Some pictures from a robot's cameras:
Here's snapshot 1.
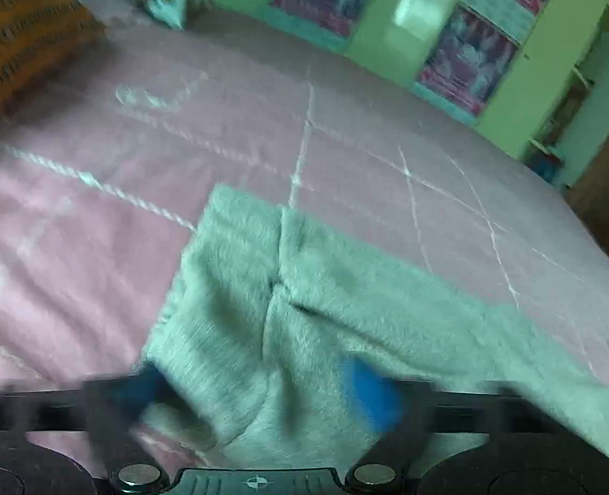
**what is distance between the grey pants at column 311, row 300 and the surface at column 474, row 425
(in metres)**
0.132 meters

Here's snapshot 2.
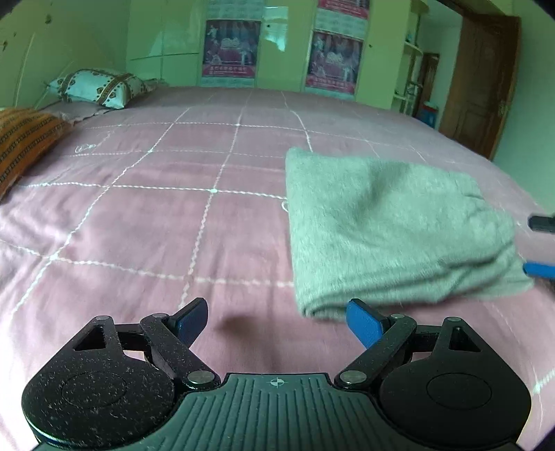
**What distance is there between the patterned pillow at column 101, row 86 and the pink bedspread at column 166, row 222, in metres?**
0.758 meters

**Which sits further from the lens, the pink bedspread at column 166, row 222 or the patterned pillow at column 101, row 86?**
the patterned pillow

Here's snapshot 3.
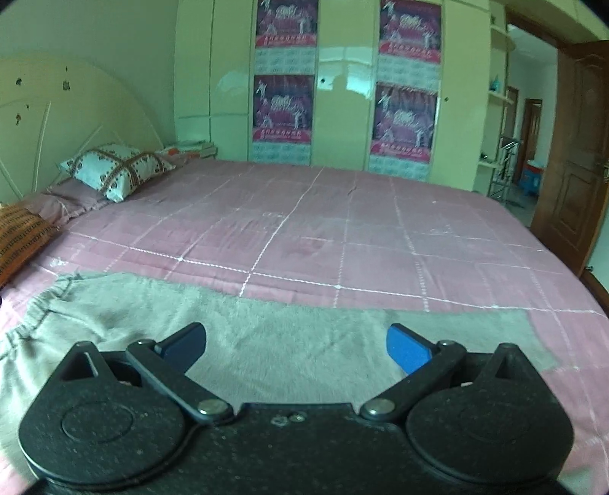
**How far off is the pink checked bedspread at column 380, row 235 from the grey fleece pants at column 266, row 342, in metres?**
0.395 meters

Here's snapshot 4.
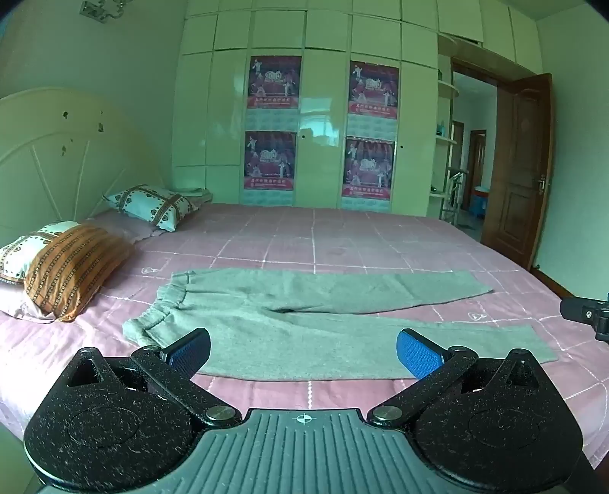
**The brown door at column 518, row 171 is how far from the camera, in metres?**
2.117 meters

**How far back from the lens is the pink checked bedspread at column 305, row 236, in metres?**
1.086 meters

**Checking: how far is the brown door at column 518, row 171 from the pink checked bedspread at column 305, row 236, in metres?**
2.481 meters

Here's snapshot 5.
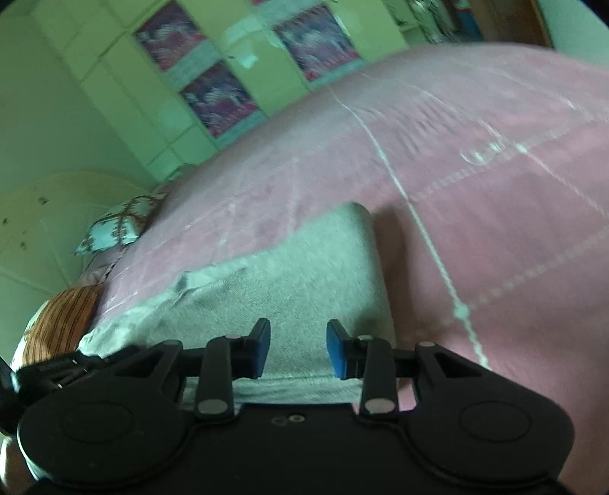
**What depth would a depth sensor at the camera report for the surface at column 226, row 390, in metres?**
0.063 meters

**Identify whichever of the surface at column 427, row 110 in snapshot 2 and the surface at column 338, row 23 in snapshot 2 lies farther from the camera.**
the surface at column 427, row 110 in snapshot 2

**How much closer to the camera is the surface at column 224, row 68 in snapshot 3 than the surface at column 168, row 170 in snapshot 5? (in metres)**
0.446 meters

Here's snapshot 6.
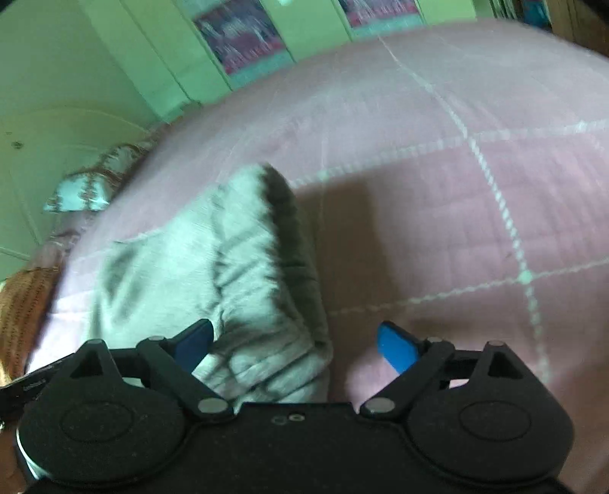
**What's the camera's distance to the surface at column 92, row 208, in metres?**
0.736 meters

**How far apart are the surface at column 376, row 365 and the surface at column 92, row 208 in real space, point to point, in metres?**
0.963 meters

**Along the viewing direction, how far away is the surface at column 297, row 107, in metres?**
0.482 meters

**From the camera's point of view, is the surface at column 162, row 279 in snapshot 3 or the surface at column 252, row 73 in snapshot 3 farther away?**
the surface at column 252, row 73 in snapshot 3

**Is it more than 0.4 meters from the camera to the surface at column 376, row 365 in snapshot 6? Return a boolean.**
false

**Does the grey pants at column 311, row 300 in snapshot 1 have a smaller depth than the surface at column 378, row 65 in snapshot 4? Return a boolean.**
true

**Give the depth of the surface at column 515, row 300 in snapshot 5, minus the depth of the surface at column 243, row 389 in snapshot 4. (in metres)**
-0.232 meters

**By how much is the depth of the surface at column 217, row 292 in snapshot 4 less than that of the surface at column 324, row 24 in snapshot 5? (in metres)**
0.671 meters

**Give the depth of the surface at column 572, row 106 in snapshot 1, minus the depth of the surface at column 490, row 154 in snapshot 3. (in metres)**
2.694 meters

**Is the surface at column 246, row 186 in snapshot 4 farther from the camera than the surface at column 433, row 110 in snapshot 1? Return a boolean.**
true

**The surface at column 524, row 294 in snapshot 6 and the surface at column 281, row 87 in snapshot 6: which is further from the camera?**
the surface at column 281, row 87 in snapshot 6

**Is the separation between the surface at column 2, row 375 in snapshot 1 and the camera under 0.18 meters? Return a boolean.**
true

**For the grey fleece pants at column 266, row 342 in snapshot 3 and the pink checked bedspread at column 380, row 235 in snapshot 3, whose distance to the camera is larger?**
the pink checked bedspread

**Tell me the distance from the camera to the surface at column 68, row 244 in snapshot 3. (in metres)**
0.533 meters

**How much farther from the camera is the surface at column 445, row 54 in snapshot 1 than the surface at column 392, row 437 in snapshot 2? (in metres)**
1.586 meters

